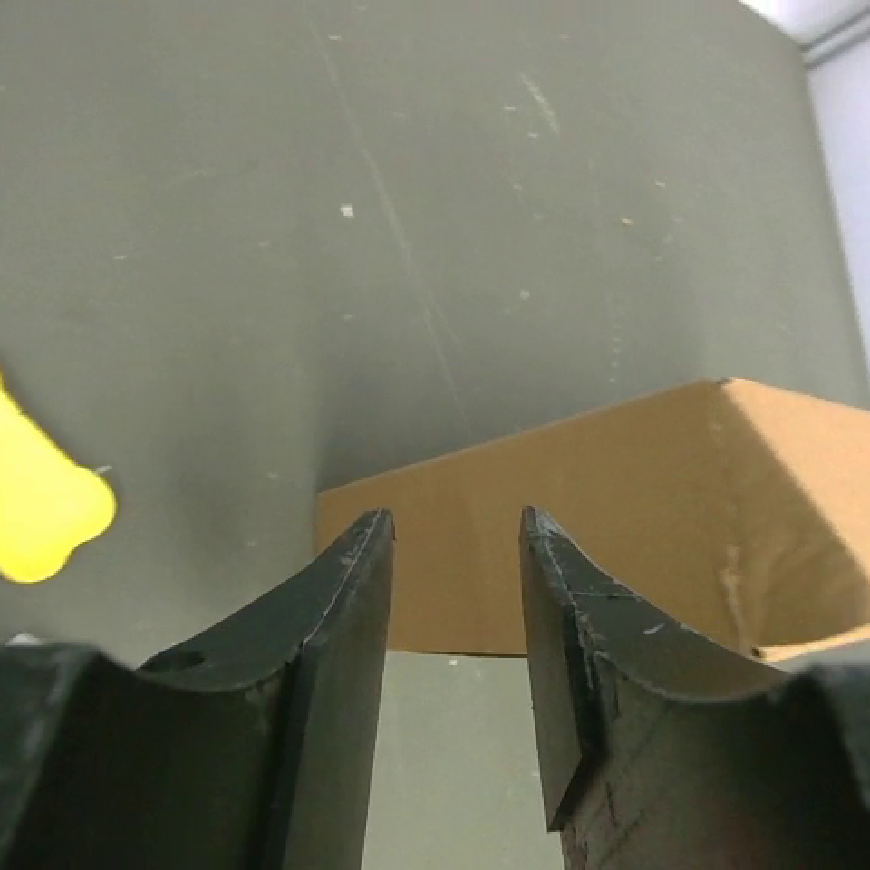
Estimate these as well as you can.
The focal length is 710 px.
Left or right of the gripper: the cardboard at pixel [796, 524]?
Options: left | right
right
